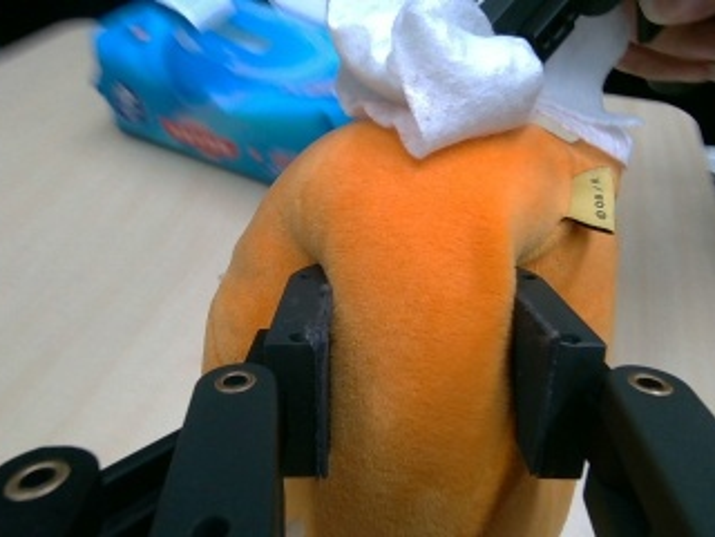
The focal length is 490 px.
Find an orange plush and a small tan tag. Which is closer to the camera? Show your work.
Orange plush: pixel (432, 291), depth ≈ 8.7 cm
Small tan tag: pixel (595, 202), depth ≈ 11.9 cm
Comparison: 8.7 < 11.9
Answer: orange plush
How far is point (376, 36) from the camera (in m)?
0.103
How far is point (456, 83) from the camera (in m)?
0.097
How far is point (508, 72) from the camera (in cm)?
10.2
